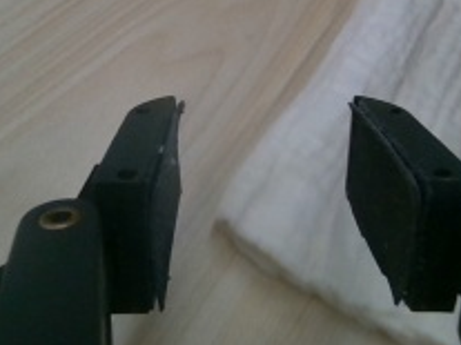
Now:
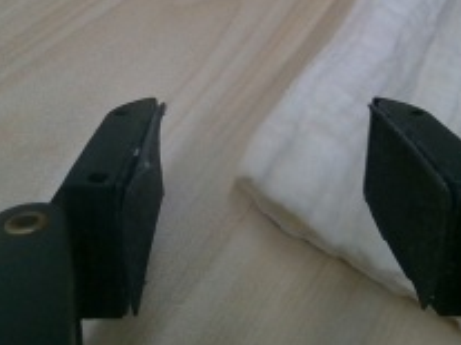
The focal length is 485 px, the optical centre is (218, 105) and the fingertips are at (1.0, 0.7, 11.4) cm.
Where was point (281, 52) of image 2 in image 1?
[260, 102]
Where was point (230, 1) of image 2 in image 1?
[213, 55]
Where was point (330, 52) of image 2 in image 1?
[304, 99]
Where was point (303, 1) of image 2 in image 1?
[281, 51]
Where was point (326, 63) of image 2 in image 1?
[299, 109]
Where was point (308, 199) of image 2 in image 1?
[281, 239]
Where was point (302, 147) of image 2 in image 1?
[275, 189]
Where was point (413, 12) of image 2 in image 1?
[380, 59]
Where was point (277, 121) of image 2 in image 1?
[253, 165]
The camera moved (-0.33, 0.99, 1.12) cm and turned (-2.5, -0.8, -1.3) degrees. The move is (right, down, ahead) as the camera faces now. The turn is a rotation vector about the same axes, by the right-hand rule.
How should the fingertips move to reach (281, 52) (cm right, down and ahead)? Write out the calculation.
Same point in image 1: (260, 102)
Lens distortion: small
Without the rotation = (260, 102) rotated by (2.5, 0.8, 1.3) degrees = (267, 82)
Parallax in y = 82 - 52 = 30 px
Pixels from centre = 82 - 105 = -23 px
Depth = (focal length * move down - pixels from centre * move ahead) / parallax = (485 * 0.99 - (-23) * 1.12) / 30 = (480.15 - (-25.76)) / 30 = 505.91 / 30 = 16.9 cm
Right of the camera = (x - centre x) * depth / focal length = (281 - 218) * 16.9 / 485 = 2.2 cm
Down from the camera = (y - centre y) * depth / focal length = (52 - 105) * 16.9 / 485 = -1.8 cm
Offset = (right, down, depth) - fingertips = (2.2, -1.8, 16.9) - (1.0, 0.7, 11.4) = (1.2, -2.5, 5.5) cm
Between the fingers? no
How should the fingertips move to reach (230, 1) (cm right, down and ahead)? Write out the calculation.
Same point in image 1: (213, 55)
Lens distortion: small
Without the rotation = (213, 55) rotated by (2.5, 0.8, 1.3) degrees = (221, 33)
Parallax in y = 33 - 1 = 32 px
Pixels from centre = 33 - 105 = -72 px
Depth = (focal length * move down - pixels from centre * move ahead) / parallax = (485 * 0.99 - (-72) * 1.12) / 32 = (480.15 - (-80.64)) / 32 = 560.79 / 32 = 17.5 cm
Right of the camera = (x - centre x) * depth / focal length = (230 - 218) * 17.5 / 485 = 0.4 cm
Down from the camera = (y - centre y) * depth / focal length = (1 - 105) * 17.5 / 485 = -3.8 cm
Offset = (right, down, depth) - fingertips = (0.4, -3.8, 17.5) - (1.0, 0.7, 11.4) = (-0.6, -4.5, 6.1) cm
Between the fingers? no
